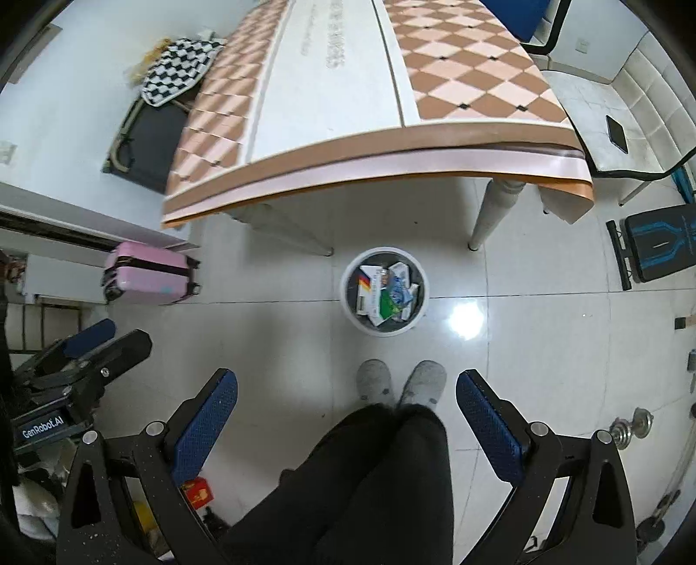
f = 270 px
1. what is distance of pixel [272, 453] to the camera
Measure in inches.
That's 42.1 in.
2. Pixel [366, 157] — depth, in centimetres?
The depth is 31.1 cm.
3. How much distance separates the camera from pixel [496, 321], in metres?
It's 0.865 m away.
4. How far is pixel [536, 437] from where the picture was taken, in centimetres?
Maybe 6.2 cm.
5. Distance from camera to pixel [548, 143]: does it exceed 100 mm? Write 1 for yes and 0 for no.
1
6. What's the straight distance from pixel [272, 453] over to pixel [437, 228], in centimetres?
It's about 122.6 cm.
